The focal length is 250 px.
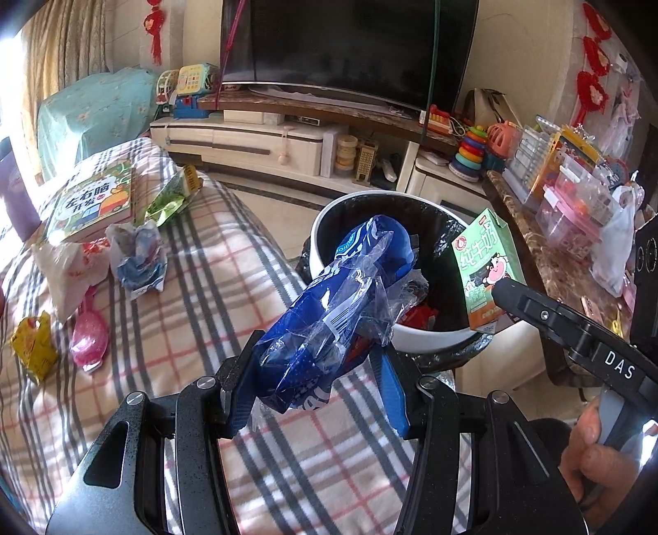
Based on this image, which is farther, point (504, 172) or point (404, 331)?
point (504, 172)

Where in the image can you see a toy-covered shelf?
(568,206)

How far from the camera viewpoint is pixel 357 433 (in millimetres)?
142

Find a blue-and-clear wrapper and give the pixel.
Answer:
[138, 255]

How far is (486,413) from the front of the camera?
0.190ft

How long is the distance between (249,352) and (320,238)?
0.530ft

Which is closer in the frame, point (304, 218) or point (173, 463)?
point (173, 463)

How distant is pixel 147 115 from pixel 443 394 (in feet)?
6.10

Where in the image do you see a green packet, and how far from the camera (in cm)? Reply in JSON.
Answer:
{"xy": [173, 198], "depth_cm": 26.8}

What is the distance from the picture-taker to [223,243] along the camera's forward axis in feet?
0.78

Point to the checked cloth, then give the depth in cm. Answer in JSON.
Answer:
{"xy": [185, 313], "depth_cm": 18.6}

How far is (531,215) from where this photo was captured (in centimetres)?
46.2

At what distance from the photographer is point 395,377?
0.08 meters

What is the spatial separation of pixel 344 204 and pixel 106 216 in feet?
0.95

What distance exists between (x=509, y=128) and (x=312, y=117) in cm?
83.6

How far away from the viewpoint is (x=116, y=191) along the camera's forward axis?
0.856 feet

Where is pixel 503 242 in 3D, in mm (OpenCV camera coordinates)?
(133, -20, 145)

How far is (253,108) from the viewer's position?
971 mm

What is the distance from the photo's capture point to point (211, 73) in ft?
3.41

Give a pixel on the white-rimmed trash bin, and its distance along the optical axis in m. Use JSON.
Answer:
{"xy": [415, 340], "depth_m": 0.170}

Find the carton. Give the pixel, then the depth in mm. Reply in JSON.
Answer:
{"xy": [487, 268], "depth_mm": 150}

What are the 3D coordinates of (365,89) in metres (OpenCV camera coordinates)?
(0.220, -0.819, 0.919)

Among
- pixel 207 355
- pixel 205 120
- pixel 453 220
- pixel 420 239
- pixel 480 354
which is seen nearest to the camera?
pixel 207 355
